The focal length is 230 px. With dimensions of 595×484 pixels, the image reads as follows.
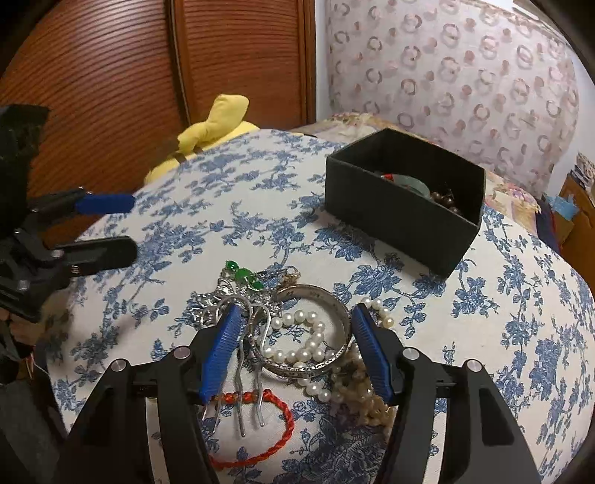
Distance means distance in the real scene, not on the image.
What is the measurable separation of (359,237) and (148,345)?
18.8 cm

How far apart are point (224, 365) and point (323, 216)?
0.518 ft

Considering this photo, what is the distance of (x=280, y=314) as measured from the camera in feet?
0.48

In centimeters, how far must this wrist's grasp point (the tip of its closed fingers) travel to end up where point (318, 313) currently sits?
2.2

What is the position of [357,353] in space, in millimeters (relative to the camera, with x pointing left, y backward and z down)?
(-36, -123, 60)

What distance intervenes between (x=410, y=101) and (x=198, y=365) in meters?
2.13

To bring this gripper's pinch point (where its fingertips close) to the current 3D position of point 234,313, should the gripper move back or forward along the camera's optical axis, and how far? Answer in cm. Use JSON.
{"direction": "back", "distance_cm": 2.0}

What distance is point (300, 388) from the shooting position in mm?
114

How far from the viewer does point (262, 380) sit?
11.7 cm

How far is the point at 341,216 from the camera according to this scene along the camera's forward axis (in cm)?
20.2

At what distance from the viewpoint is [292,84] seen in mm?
982

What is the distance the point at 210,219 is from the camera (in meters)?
0.22

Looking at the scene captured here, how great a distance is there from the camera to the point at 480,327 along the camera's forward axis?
0.404ft

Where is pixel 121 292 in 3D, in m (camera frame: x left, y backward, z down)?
(0.156, -0.159, 0.037)

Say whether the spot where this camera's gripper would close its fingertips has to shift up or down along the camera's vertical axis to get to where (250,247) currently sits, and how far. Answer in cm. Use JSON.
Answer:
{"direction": "up", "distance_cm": 4.0}

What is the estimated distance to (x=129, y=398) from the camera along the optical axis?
4.8 centimetres

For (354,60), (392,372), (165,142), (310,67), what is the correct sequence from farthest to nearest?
(354,60) → (310,67) → (165,142) → (392,372)

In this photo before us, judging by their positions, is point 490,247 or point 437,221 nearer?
point 437,221

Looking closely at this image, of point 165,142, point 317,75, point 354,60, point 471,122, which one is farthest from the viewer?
point 317,75

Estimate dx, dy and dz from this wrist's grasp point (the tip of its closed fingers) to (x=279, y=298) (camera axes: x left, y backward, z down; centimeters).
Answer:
(1.3, -2.2, -0.5)

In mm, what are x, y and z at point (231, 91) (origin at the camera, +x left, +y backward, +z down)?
(266, -752, -658)

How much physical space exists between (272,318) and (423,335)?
101mm

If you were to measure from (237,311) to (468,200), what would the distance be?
9.96 inches

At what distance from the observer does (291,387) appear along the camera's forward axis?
11.4 cm

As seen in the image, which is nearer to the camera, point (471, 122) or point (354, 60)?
point (471, 122)

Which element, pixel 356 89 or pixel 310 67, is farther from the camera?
pixel 356 89

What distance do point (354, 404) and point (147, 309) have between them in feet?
0.53
